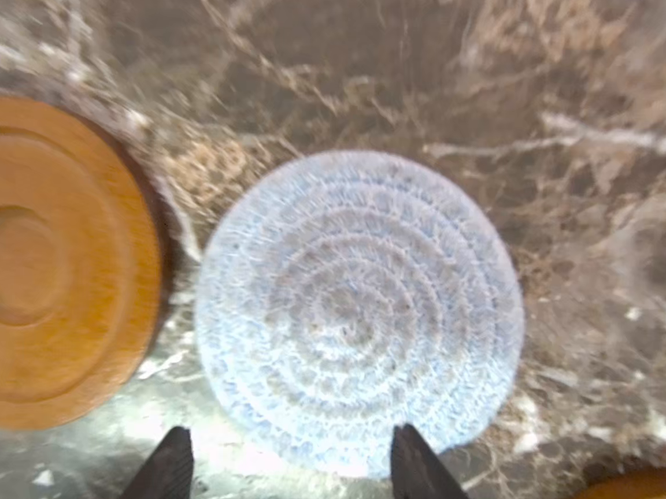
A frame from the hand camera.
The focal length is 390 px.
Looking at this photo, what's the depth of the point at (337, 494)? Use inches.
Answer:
Around 5.8 in
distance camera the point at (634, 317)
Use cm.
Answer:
Around 14.1 cm
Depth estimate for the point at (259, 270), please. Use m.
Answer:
Around 0.130 m
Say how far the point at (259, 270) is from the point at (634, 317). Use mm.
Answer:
Around 124 mm
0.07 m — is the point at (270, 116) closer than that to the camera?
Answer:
No
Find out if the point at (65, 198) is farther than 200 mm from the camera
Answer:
No
